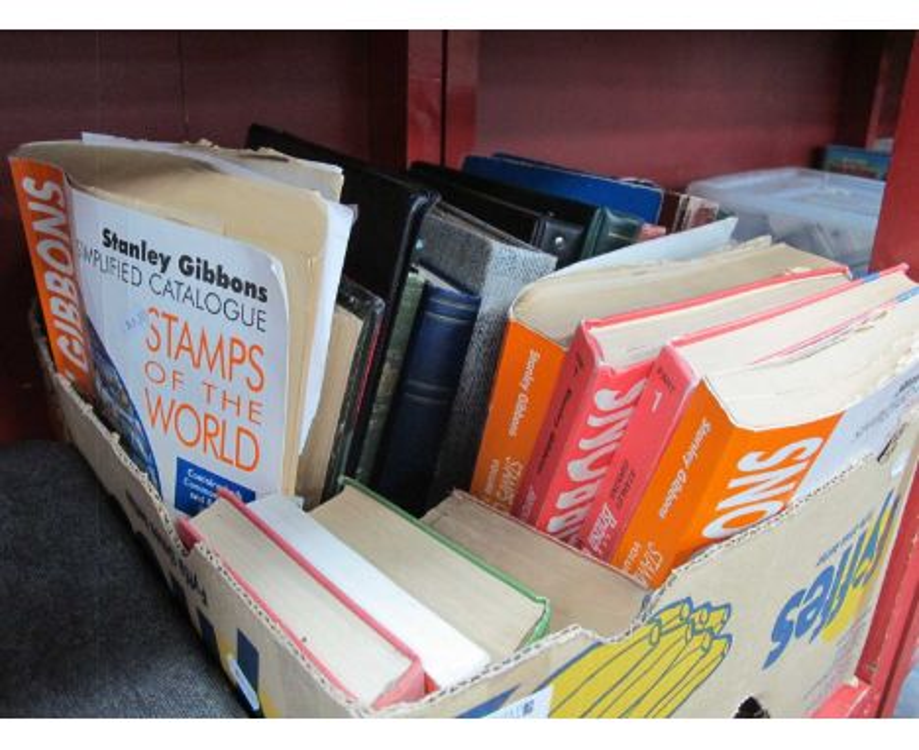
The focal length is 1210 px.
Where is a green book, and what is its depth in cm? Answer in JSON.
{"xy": [438, 572], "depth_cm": 67.6}
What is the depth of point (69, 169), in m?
0.737
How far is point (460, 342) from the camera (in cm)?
75.9
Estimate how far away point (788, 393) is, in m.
0.661
